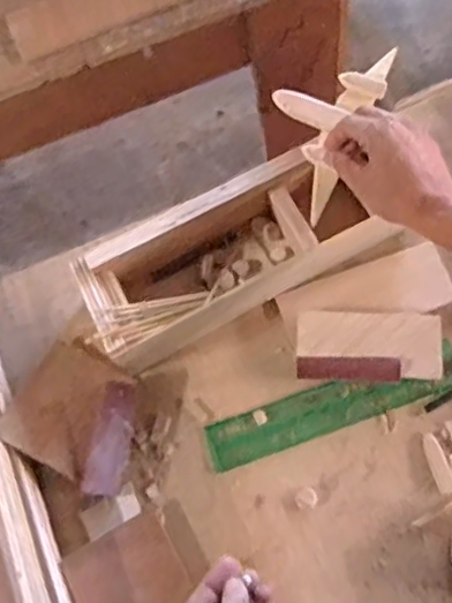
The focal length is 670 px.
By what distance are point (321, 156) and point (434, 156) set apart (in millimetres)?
103

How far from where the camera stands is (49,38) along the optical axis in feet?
2.630

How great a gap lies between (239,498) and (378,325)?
0.652 ft

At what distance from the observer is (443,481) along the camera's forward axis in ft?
1.961

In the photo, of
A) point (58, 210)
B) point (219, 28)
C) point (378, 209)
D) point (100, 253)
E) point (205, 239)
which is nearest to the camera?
point (378, 209)

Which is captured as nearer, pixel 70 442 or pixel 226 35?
pixel 70 442

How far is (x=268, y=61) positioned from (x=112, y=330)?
0.590 m

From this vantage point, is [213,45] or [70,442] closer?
[70,442]

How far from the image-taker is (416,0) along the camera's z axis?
5.179 ft

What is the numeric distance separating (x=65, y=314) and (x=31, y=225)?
36.53 inches

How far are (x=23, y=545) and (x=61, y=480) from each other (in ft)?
0.205

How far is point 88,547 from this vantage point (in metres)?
0.606

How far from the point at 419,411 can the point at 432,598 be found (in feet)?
0.502

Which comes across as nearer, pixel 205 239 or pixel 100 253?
pixel 100 253

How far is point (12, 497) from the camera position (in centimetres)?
60.1

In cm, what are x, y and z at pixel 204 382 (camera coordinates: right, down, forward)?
(-1.9, 7.5, 65.0)

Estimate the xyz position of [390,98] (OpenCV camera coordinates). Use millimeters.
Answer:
(397, -491, 1563)

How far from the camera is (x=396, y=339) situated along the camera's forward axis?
0.623 meters

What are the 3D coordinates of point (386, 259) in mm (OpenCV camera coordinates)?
(161, -41, 661)

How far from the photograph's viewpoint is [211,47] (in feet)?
3.131

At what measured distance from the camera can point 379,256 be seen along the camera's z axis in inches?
26.86

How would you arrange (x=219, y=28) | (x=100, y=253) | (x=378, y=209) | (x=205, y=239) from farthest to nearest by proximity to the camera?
(x=219, y=28) > (x=205, y=239) > (x=100, y=253) > (x=378, y=209)

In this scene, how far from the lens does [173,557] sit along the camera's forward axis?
0.604 m
